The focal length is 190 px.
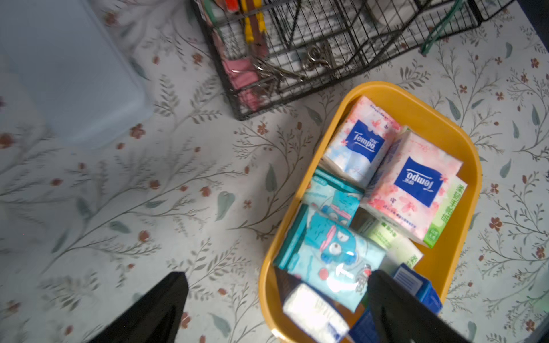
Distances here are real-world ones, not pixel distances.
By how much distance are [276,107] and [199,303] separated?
8.98 inches

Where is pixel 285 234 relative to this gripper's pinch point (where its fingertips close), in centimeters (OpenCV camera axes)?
(1.0, -0.2, 6.3)

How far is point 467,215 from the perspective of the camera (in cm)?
18.7

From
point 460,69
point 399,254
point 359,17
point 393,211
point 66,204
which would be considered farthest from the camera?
point 460,69

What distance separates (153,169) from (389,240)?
254 mm

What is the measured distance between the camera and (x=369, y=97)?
0.20m

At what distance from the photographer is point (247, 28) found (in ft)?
0.75

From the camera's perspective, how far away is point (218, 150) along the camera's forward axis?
22.7 cm

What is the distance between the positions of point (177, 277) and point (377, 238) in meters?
0.17

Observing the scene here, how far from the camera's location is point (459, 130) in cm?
19.4

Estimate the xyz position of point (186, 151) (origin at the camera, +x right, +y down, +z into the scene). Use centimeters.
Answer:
(-10.0, -2.2, 22.3)

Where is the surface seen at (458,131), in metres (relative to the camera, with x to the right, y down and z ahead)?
(0.187, -0.038, 0.194)

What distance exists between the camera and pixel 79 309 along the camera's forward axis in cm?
19.4

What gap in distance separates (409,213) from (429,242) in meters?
0.06

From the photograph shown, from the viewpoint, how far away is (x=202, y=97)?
0.761ft

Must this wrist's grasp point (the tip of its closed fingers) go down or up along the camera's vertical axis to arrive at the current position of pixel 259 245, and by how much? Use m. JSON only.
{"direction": "down", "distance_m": 0.030}

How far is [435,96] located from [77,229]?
472 mm

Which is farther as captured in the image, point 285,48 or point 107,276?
point 285,48

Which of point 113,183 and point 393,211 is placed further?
point 113,183

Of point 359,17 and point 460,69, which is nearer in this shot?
point 359,17

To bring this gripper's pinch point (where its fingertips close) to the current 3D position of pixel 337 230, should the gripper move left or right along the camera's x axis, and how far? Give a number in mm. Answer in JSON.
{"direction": "right", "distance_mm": 49}

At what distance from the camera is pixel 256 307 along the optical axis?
0.21m

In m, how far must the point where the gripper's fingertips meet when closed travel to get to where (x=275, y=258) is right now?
0.06

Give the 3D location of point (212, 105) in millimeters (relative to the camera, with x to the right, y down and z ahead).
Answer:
(-74, -74, 232)

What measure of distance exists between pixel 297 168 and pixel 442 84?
24.7 cm

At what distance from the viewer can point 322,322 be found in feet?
0.49

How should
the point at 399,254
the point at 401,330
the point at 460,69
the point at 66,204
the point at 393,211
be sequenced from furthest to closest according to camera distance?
the point at 460,69 > the point at 66,204 > the point at 399,254 > the point at 393,211 > the point at 401,330
